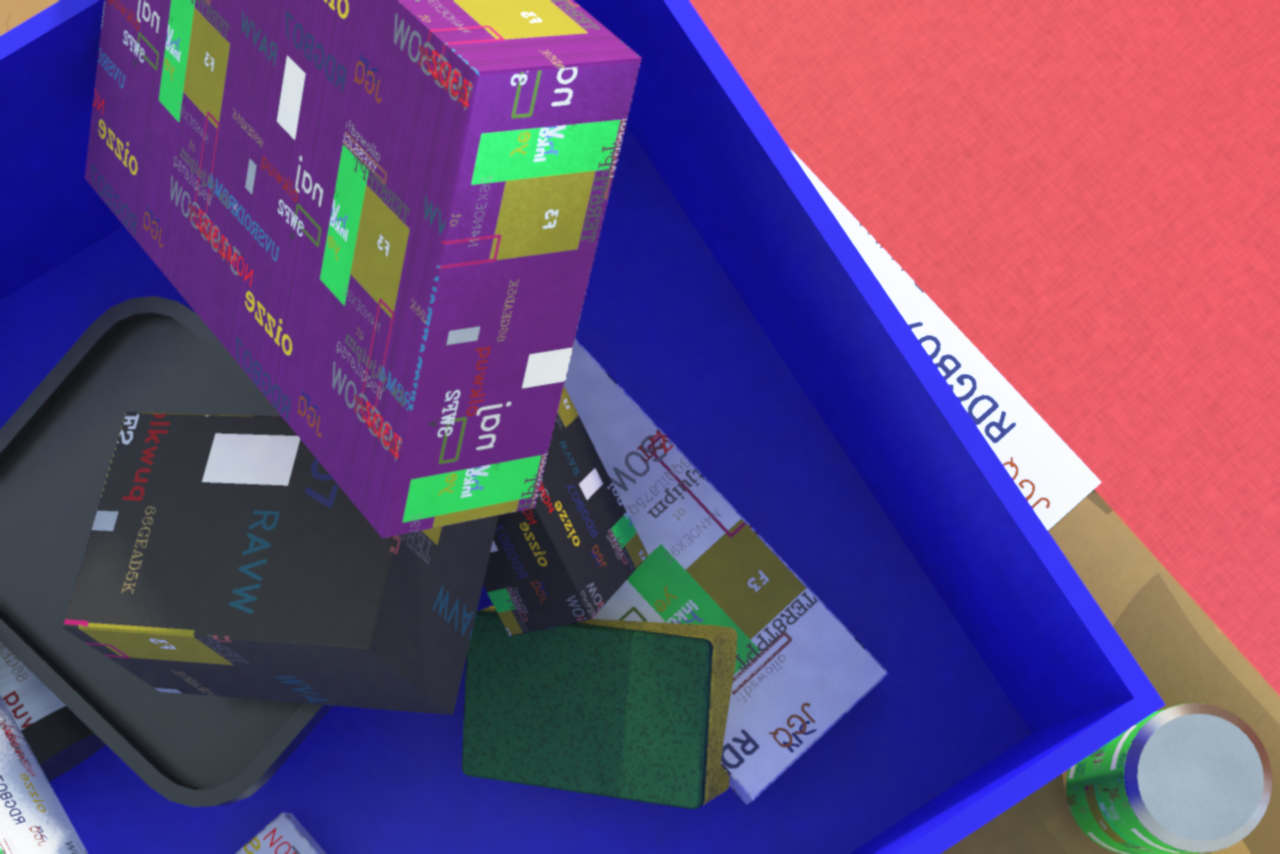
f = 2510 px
Operator: Has the sponge seen at x=601, y=708 got more than 40 cm of space between it and the camera? Answer yes or no.
Robot: Yes.
Operator: What's the depth to the box seen at x=269, y=574 in cm?
Robot: 84.7 cm.
Operator: What depth does the camera see the can seen at x=1173, y=784 at in cm?
Robot: 89.5 cm.
Operator: Tell me if pixel x=1241, y=778 is nearer to the camera than 200 cm. Answer yes or no.
Robot: Yes.
Operator: What's the depth of pixel x=122, y=543 in this frame in cm?
Robot: 87.4 cm.
Operator: What's the distance from my viewpoint to pixel x=660, y=245 in cm?
Robot: 106.4 cm.
Operator: what is distance of pixel x=43, y=471 to the camera
(Unit: cm)
Robot: 98.2 cm.
